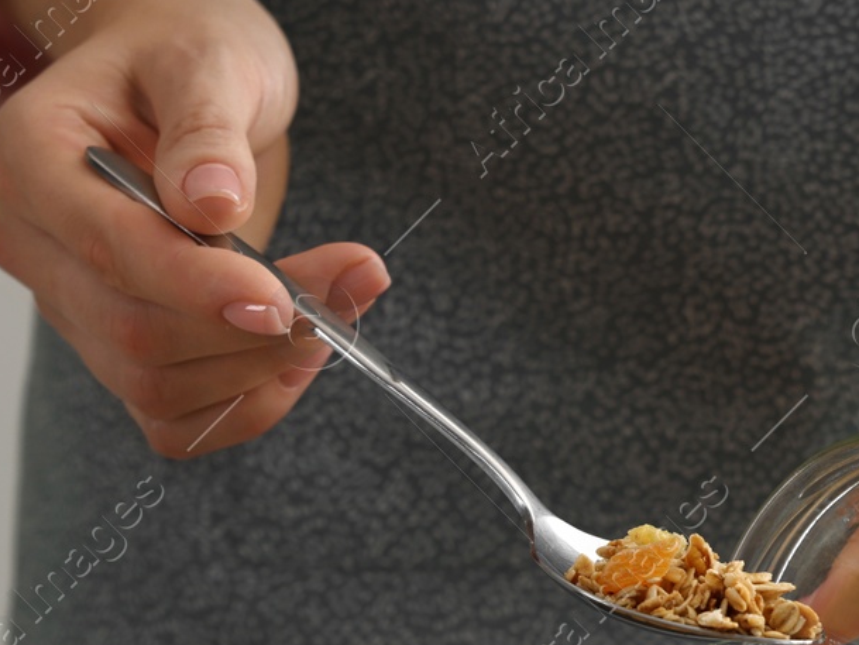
Input: How long do you think the metal spoon is in centimeters? Round it. Spell it out.
Output: twenty-two centimetres
Input: Please tell me the depth of the metal spoon as seen from the camera. Give it in centimeters. Round it. Spell it out.
Output: seventy-two centimetres
